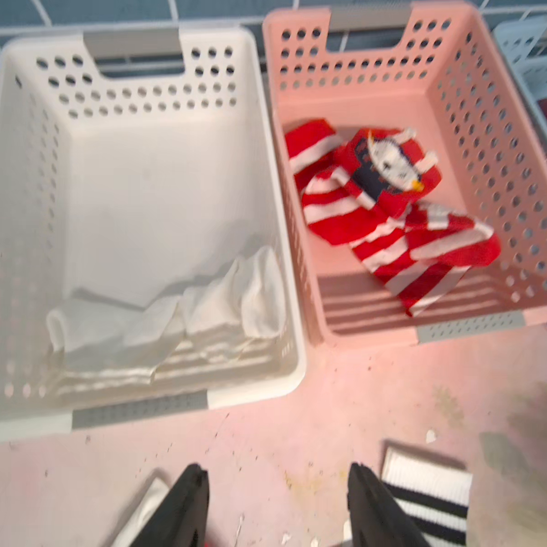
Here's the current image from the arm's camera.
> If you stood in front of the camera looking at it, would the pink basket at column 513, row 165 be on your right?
no
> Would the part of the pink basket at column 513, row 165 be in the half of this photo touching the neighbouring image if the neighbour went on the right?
yes
